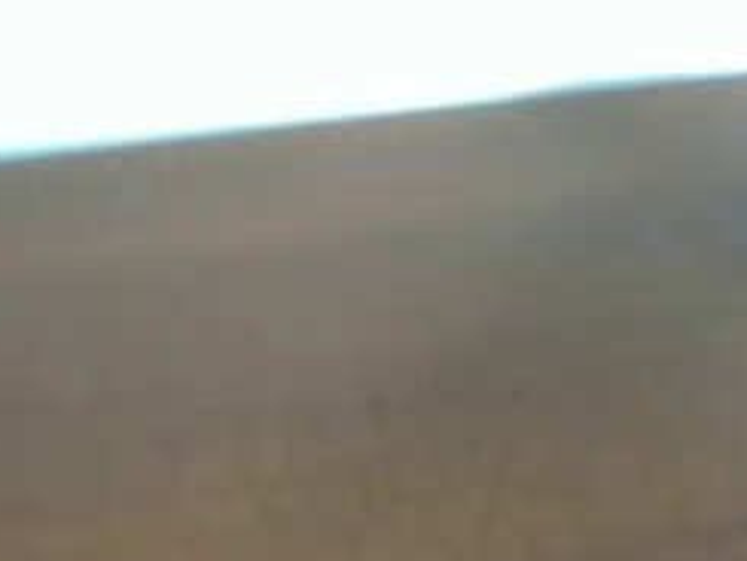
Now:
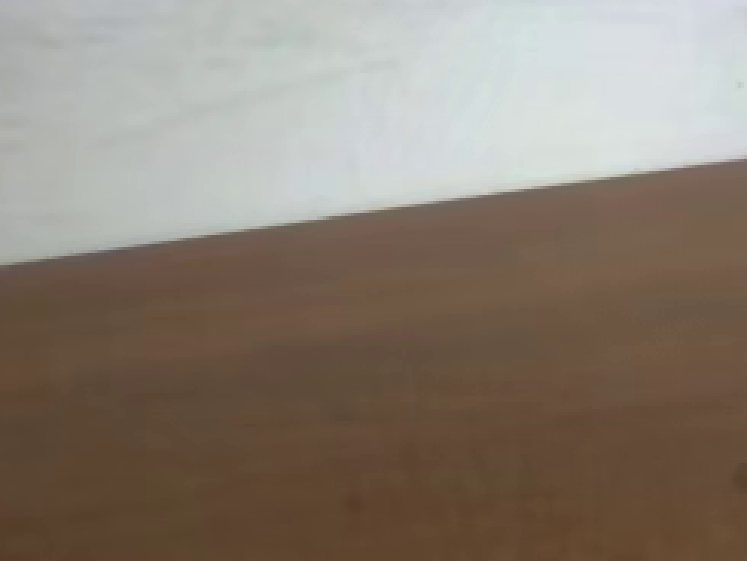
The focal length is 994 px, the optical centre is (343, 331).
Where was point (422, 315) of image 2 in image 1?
[449, 215]
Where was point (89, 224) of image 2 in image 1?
[106, 114]
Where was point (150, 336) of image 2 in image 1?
[169, 230]
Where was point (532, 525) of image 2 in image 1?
[561, 430]
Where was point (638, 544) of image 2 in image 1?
[672, 451]
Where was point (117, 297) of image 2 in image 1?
[134, 190]
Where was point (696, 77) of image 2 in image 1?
out of view
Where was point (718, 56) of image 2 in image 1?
out of view
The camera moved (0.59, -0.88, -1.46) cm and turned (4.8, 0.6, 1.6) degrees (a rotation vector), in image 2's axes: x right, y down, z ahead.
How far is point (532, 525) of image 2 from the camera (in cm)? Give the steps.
Match in image 1: (561, 430)
Lens distortion: small
With the camera's turn undone = (561, 430) rotated by (-4.8, -0.6, -1.6) degrees = (556, 509)
Parallax in x = 556 - 532 = 24 px
Pixels from centre = 556 - 343 = 213 px
Depth = (focal length × move right - pixels from centre × move ahead) / parallax = (994 × 0.59 - 213 × (-1.46)) / 24 = (586.46 - (-310.98)) / 24 = 897.44 / 24 = 37.4 cm
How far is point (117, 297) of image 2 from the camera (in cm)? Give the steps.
Match in image 1: (134, 190)
Lens distortion: small
With the camera's turn undone = (134, 190) rotated by (-4.8, -0.6, -1.6) degrees = (122, 280)
Parallax in y = 280 - 297 = -17 px
Pixels from centre = 280 - 331 = -51 px
Depth = (focal length × move down - pixels from centre × move ahead) / parallax = (994 × (-0.88) - (-51) × (-1.46)) / (-17) = (-874.72 - 74.46) / (-17) = -949.18 / (-17) = 55.8 cm
